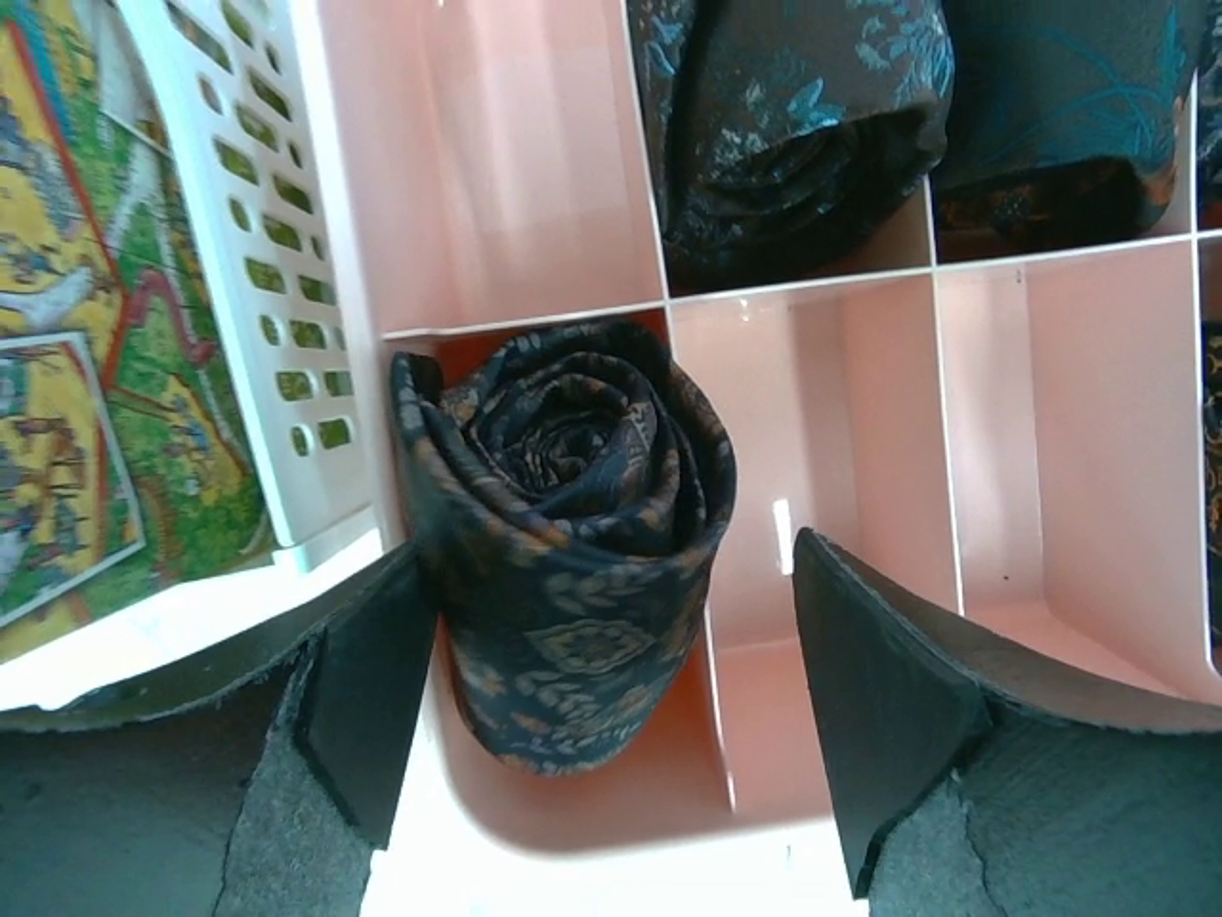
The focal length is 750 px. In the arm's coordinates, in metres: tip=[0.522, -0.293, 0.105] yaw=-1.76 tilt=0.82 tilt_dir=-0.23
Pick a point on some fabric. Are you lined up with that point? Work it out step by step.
Fabric: pixel (569, 472)
Going straight down, the gripper lands at: (614, 555)
Gap right in the image ≈ -0.008 m
Gap up in the image ≈ 0.018 m
Image right, in the arm's axes = (cos(yaw), sin(yaw)) = (cos(-1.76), sin(-1.76)) = (-0.188, -0.982)
Image up, in the arm's axes = (-sin(yaw), cos(yaw)) = (0.982, -0.188)
Move = gap right · image right + gap up · image up = -0.008 · (-0.188, -0.982) + 0.018 · (0.982, -0.188) = (0.019, 0.004) m
New position = tip + move = (0.522, -0.293) + (0.019, 0.004) = (0.541, -0.289) m
Distance to move = √(0.019² + 0.004²) = 0.019 m
Lined up (within 0.02 m)? 0.019 < 0.02, so yes
